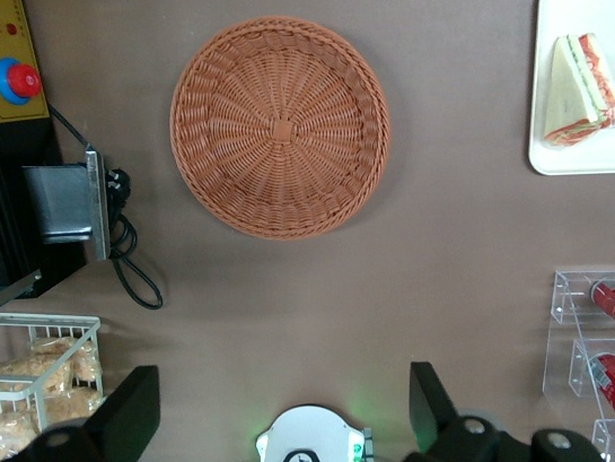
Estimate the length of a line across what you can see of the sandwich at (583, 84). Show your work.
Physical size ≈ 13.9 cm
Edges: (583, 35), (583, 138)
Size in pixels = 138 - 35 = 103 px
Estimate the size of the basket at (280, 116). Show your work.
Physical size ≈ 29.1 cm
Edges: (279, 17), (279, 238)
Size in pixels = 238 - 17 = 221 px
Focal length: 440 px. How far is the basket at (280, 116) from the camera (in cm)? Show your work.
Depth = focal length × physical size / size in pixels = 440 × 29.1 / 221 = 57.9 cm
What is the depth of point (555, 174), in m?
0.64
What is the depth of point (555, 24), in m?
0.58
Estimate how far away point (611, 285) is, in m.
0.68
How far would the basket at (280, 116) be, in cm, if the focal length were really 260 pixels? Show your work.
Depth = focal length × physical size / size in pixels = 260 × 29.1 / 221 = 34.2 cm
